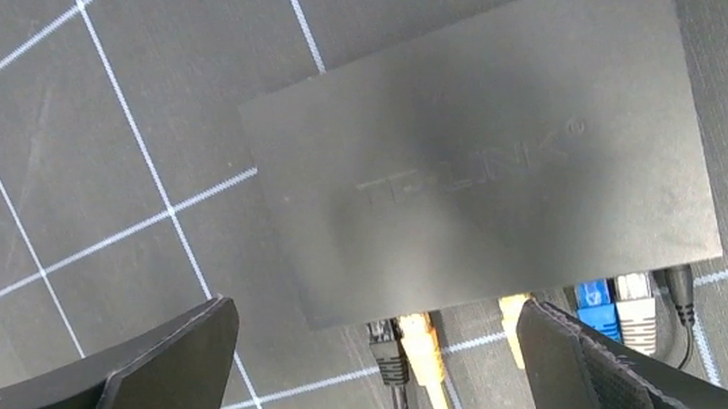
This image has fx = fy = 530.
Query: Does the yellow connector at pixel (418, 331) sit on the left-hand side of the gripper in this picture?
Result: Nope.
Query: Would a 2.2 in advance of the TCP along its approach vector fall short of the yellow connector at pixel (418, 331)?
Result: Nope.
